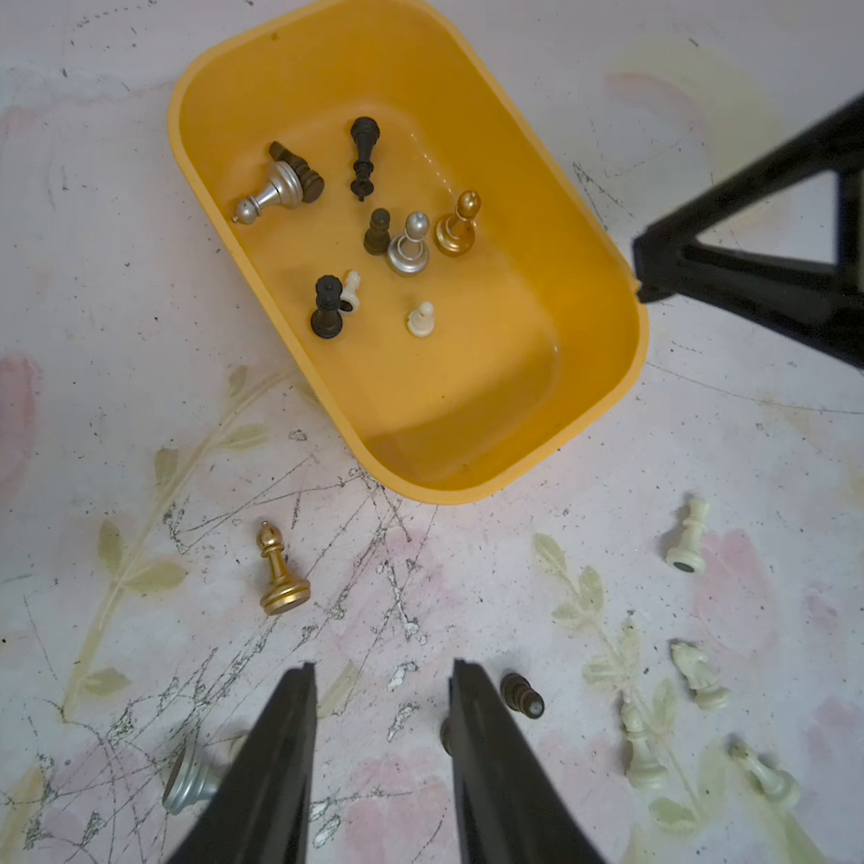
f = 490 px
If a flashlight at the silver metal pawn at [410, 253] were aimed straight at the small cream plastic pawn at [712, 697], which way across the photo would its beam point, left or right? right
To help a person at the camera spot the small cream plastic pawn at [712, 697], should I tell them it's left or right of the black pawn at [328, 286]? right
